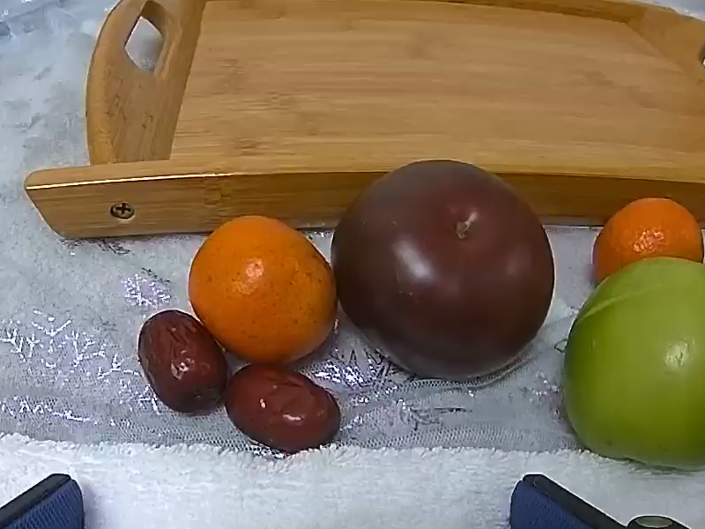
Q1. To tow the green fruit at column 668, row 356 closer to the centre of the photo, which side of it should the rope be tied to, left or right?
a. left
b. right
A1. a. left

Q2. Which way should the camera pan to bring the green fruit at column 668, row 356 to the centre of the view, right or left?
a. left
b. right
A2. b. right

